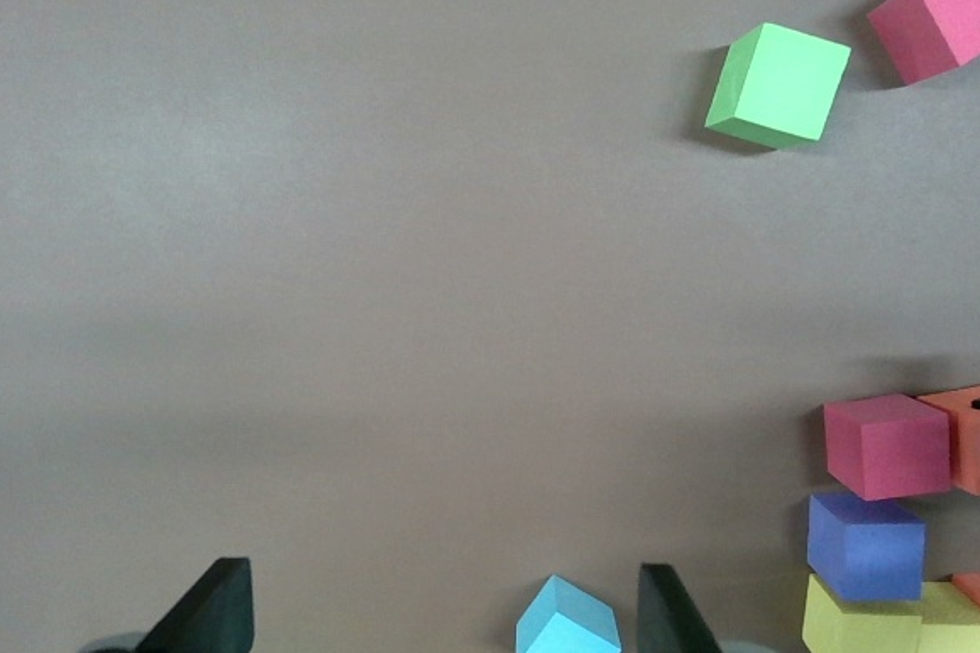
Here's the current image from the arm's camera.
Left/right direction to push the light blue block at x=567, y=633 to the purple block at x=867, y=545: right.
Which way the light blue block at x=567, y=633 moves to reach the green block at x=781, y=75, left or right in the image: right.
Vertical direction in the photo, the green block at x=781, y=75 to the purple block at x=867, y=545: down.
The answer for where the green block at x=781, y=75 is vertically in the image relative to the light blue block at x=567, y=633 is up.
